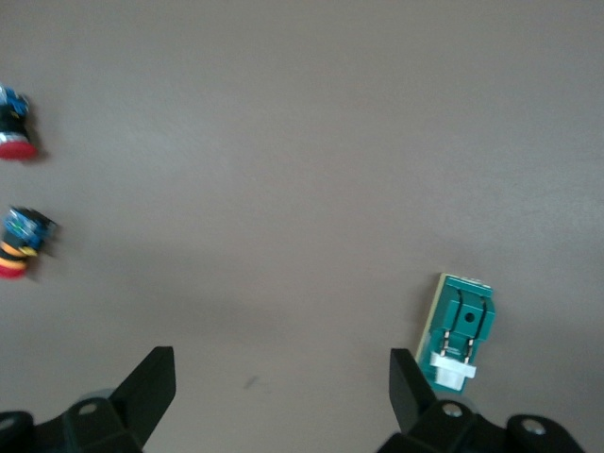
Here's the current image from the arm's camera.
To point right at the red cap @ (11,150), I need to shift 312 millimeters to the left and 129 millimeters up.
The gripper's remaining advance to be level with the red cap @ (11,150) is 246 millimeters.
